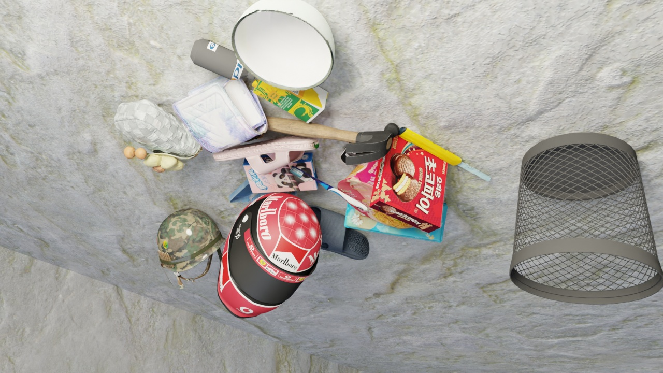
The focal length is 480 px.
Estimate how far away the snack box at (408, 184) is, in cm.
90.3
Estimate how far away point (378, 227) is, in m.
1.089
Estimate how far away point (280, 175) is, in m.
1.040
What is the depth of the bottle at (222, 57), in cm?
80.2
